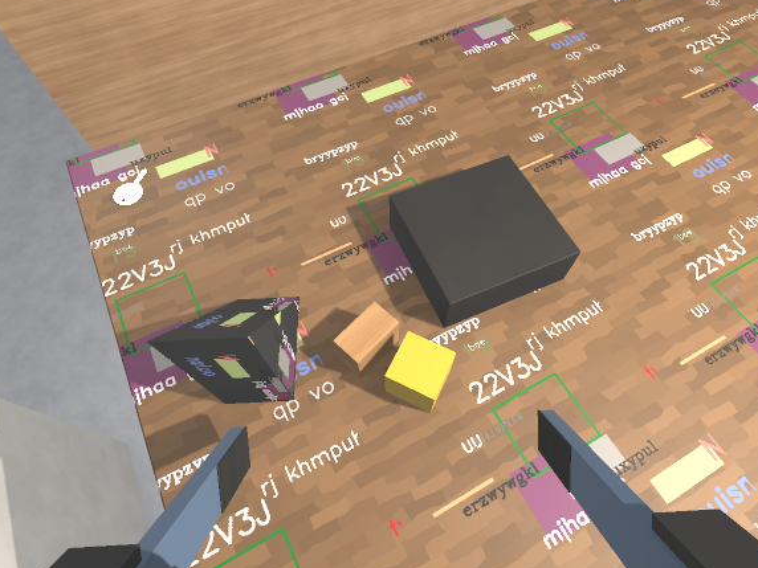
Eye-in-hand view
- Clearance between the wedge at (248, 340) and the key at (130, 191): 156 millimeters
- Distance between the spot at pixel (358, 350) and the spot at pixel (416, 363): 44 millimeters
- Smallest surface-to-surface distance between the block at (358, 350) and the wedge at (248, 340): 34 millimeters
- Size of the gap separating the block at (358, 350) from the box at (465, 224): 39 millimeters
